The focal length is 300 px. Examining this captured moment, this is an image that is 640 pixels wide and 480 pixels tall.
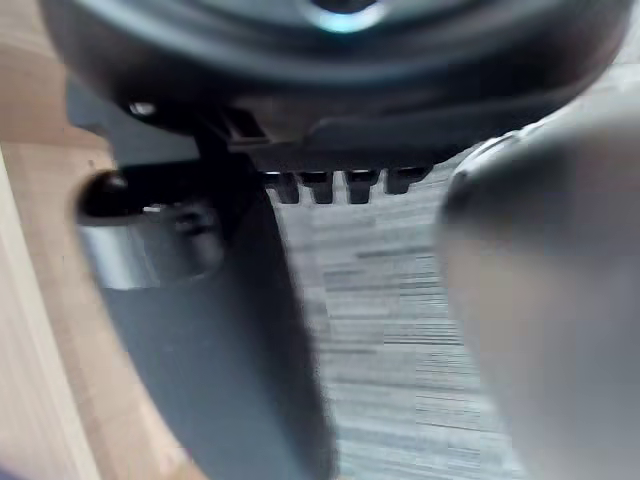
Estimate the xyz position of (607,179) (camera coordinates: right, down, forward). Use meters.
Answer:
(0.102, -0.023, 0.109)

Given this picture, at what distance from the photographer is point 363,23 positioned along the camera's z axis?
37 mm

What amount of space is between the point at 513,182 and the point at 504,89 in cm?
10.6

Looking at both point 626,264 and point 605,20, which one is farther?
point 626,264

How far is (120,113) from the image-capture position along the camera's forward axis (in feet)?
0.150

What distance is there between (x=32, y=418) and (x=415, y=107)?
1.596 feet

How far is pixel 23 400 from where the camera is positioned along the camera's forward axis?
1.070 feet

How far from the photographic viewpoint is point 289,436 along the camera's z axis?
7.0 centimetres

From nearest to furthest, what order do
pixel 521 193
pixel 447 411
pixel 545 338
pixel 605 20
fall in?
pixel 605 20 → pixel 545 338 → pixel 521 193 → pixel 447 411

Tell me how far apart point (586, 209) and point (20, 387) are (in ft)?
1.671

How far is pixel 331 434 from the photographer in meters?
0.092

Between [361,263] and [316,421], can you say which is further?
[361,263]

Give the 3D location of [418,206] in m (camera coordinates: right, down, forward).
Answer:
(0.173, -0.071, 0.570)

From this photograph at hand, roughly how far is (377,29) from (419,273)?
1.919 ft

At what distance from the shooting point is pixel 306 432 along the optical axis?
0.243 ft

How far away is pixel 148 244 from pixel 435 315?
2.002 feet

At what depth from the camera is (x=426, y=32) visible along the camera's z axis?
3.8 centimetres

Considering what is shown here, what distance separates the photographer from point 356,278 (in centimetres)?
64.3

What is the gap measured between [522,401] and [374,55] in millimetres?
103

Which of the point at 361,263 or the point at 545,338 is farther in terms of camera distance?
the point at 361,263

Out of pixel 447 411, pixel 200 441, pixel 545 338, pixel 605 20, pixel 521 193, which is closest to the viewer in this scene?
pixel 605 20

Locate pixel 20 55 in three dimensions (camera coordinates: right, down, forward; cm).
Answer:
(-32.2, -19.8, 30.5)

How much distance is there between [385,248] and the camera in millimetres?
608
